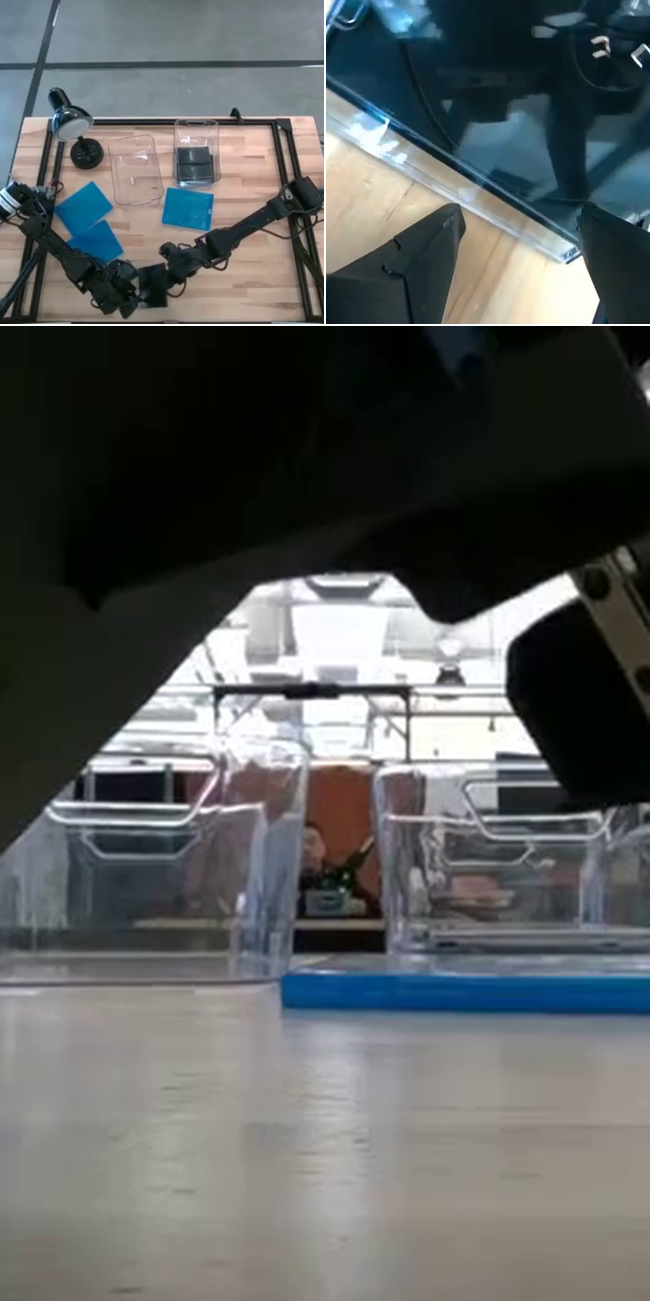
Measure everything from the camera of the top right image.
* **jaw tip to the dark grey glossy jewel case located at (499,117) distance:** 4.0 cm
